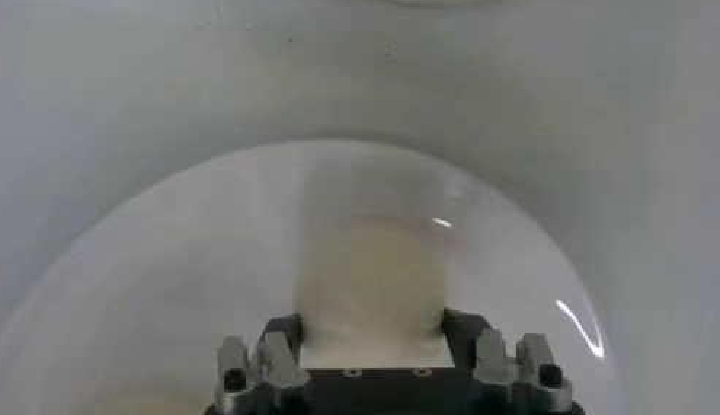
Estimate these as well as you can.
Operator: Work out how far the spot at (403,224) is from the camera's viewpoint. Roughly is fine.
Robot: About 24 cm.
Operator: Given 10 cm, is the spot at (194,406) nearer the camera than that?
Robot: Nope.
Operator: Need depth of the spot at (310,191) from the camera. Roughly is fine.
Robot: About 22 cm.
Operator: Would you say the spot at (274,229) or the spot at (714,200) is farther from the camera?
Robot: The spot at (714,200).
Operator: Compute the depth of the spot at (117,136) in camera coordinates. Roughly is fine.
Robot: About 22 cm.
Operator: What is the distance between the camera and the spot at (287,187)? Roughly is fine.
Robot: About 22 cm.
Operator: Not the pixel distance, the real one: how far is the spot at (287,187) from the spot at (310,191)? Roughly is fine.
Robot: About 1 cm.
